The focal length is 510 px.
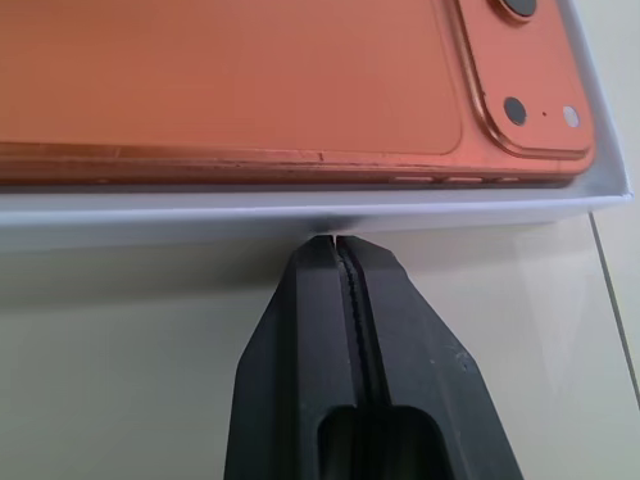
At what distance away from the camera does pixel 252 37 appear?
0.276 ft

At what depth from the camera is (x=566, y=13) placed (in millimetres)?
149

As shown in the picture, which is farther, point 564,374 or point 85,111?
point 564,374

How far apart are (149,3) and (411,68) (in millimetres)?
53

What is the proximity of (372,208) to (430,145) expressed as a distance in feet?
0.07

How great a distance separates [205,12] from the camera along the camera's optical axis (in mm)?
81

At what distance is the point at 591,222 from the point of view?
0.537 ft

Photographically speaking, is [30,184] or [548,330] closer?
[30,184]

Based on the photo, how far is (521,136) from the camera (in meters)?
0.12

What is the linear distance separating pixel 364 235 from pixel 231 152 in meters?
0.04

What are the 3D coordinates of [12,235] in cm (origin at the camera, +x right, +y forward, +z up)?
(-4.3, 6.8, 0.1)

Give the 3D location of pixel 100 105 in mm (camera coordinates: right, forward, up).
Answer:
(-31, 69, 19)

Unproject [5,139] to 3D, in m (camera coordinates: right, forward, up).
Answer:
(-0.040, 0.062, 0.013)

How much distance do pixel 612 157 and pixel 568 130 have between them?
0.082 feet

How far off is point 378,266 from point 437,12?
67 mm

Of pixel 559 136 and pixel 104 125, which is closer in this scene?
pixel 104 125

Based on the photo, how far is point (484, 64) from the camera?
115 millimetres

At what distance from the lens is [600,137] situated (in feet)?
0.46

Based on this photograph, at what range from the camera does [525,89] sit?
12.1 centimetres

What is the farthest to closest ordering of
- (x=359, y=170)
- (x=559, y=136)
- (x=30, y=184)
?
(x=559, y=136), (x=359, y=170), (x=30, y=184)

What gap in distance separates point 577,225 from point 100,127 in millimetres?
144

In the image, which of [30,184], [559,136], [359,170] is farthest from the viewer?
[559,136]

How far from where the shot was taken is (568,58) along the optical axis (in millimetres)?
133
